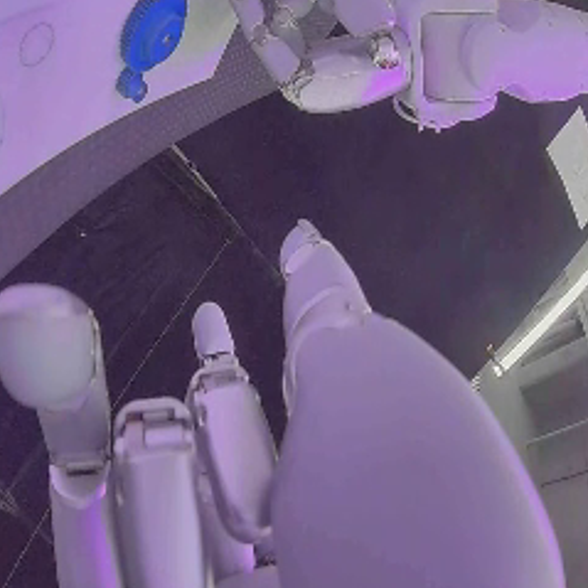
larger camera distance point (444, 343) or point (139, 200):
point (444, 343)
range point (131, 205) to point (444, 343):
40.3 inches
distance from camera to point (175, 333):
33.5 inches
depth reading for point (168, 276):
34.6 inches
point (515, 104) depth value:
34.0 inches
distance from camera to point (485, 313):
40.1 inches
